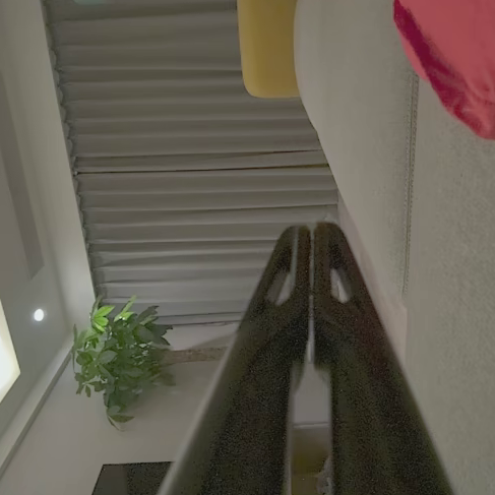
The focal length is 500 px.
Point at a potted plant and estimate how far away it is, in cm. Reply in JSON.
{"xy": [118, 347], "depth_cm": 337.7}
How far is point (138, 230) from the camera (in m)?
4.01
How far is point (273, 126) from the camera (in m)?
3.79
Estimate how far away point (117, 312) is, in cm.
368.5
